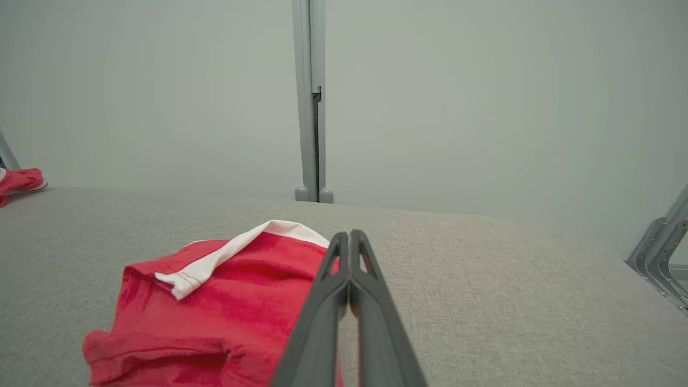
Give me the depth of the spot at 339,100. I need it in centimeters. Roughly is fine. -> 64 cm
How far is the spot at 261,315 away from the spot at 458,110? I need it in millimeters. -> 638 mm
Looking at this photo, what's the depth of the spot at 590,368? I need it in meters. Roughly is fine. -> 0.20 m
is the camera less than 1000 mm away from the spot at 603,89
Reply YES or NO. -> YES
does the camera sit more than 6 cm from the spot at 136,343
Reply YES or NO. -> YES
